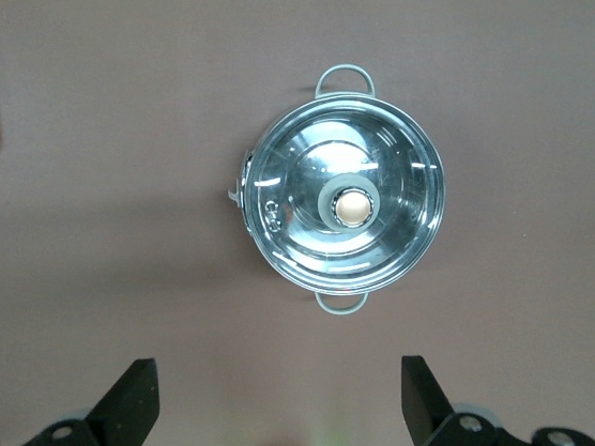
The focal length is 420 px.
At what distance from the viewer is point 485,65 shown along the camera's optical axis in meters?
0.59

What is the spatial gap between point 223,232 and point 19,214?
296mm

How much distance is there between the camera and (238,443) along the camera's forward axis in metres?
0.71

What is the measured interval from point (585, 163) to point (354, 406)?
1.779 feet

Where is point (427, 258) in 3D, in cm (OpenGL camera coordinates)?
(20.6, -5.6, -65.1)

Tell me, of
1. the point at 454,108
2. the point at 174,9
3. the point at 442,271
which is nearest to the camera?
the point at 174,9

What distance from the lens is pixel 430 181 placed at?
0.50 meters

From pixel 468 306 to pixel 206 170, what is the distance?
46.9cm

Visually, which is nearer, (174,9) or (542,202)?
(174,9)

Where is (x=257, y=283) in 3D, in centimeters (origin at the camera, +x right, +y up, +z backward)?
(-6.2, -9.4, -64.8)

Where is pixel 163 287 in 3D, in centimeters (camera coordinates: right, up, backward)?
(-20.6, -9.8, -64.3)

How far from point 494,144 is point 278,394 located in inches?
20.69

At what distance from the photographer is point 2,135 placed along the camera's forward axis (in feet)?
1.92

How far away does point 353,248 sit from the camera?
583 mm

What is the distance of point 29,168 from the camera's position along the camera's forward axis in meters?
0.60

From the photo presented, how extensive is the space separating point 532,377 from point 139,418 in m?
0.76

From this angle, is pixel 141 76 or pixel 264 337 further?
pixel 264 337

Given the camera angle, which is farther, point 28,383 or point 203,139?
point 28,383

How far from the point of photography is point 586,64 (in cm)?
59.7

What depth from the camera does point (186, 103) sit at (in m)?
0.59

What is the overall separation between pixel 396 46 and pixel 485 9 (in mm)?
139

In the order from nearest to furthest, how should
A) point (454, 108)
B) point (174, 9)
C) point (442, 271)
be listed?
point (174, 9) → point (454, 108) → point (442, 271)

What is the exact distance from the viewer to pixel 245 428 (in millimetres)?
701
